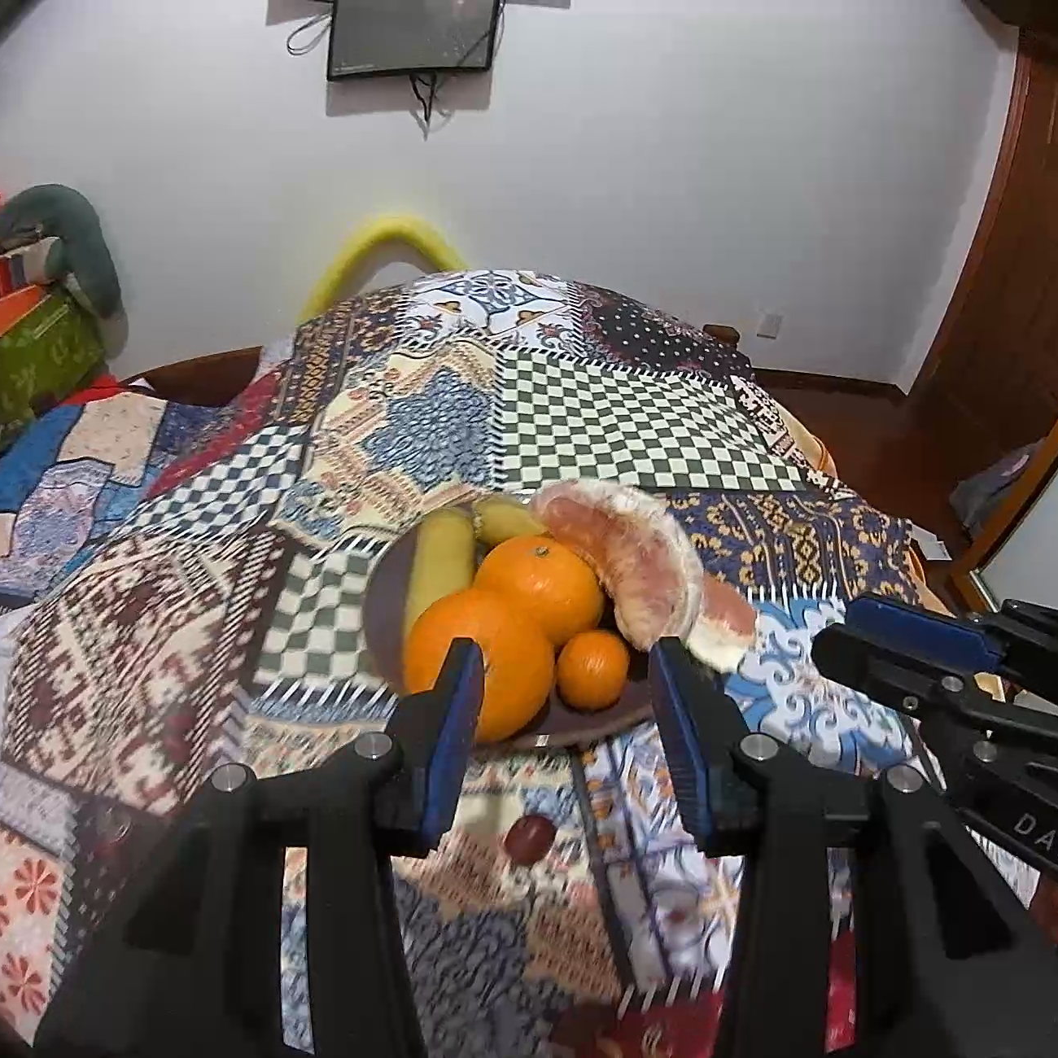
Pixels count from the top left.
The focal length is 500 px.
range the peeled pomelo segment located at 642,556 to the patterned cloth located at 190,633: 243 millimeters.
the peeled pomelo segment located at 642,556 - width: 45 millimeters.
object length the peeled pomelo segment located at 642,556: 90 millimeters.
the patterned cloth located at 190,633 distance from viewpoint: 209 millimeters.
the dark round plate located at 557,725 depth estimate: 213 millimeters.
